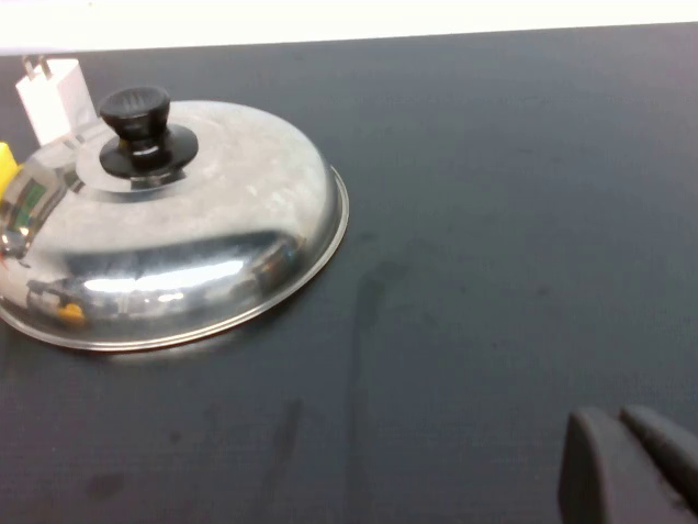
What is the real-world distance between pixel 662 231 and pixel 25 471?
359 mm

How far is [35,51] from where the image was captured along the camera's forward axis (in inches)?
26.98

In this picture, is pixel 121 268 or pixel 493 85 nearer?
pixel 121 268

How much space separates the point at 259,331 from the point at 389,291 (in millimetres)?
74

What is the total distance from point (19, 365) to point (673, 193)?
15.42 inches

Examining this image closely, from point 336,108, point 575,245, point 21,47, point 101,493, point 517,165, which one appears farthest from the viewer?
point 21,47

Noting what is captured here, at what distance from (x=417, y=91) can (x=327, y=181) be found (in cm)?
18.4

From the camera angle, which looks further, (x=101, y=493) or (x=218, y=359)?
(x=218, y=359)

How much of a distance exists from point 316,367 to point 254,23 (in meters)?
0.44

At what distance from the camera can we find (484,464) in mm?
280

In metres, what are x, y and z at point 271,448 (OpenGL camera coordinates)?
(-0.034, -0.082, -0.290)

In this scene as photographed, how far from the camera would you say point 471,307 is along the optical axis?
1.160 ft

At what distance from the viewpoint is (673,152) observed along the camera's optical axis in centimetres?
46.4

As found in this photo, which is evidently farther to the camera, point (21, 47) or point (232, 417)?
point (21, 47)

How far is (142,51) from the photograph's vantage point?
642mm

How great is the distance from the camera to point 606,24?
64.3cm

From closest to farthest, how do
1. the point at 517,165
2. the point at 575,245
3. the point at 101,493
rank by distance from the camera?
the point at 101,493, the point at 575,245, the point at 517,165

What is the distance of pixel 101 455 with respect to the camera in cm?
29.2

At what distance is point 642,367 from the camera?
1.041 feet

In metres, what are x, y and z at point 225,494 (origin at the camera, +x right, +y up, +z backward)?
(-0.051, -0.096, -0.274)

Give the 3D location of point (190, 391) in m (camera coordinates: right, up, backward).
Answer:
(-0.076, -0.062, -0.317)

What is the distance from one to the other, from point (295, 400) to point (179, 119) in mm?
209

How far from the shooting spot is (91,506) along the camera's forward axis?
0.27 m
